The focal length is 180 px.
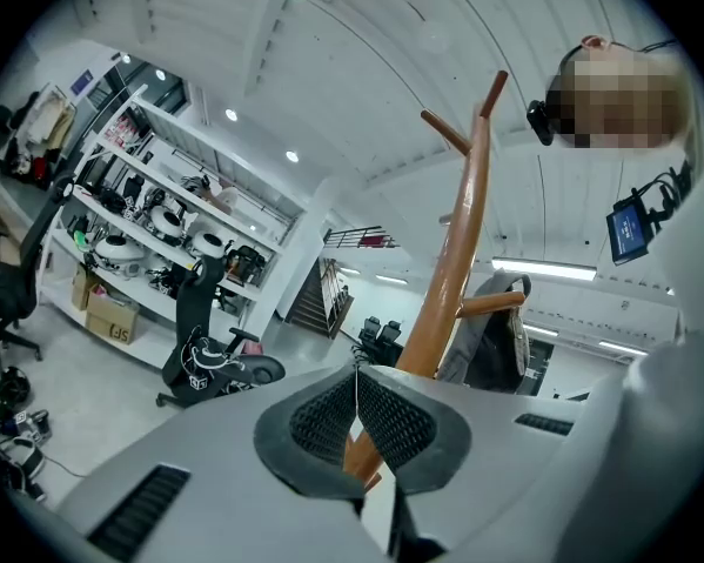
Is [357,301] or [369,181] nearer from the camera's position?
[369,181]

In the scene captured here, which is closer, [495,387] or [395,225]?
[495,387]

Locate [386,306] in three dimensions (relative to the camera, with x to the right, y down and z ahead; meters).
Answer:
(1.017, 0.741, 5.226)

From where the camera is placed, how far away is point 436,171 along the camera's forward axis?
1399 millimetres

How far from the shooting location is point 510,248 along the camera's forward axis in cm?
196.2

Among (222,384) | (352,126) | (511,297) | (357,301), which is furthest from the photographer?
(357,301)

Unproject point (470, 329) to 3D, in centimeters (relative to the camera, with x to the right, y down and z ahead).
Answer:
(15.1, 6.2, 19.7)

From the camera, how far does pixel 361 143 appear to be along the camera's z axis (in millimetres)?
1710

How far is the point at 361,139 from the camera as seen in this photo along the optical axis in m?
1.65

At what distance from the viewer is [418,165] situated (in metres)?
1.54

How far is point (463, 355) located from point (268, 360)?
5.184 ft

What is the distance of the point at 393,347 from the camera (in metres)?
3.86

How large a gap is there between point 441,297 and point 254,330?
6.532 feet

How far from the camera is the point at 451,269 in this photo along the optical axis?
0.14m

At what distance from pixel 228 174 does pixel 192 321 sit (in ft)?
4.89

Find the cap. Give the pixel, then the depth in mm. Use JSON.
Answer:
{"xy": [496, 349], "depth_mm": 223}

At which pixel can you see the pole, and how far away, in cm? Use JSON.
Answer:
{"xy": [455, 276], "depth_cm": 13.8}

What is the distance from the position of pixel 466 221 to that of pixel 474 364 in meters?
0.23

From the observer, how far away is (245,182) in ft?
4.86
